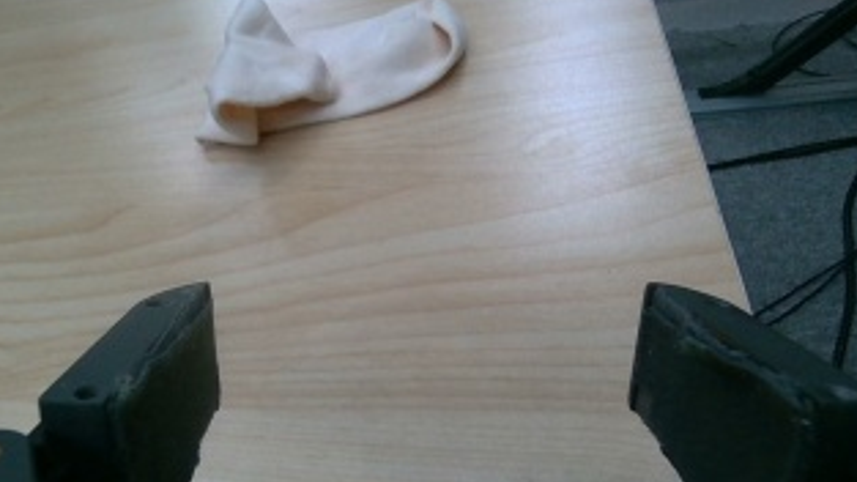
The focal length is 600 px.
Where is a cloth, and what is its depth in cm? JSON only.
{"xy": [332, 75], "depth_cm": 26.0}
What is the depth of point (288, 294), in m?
0.178
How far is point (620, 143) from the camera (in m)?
0.188
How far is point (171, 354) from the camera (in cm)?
8.0
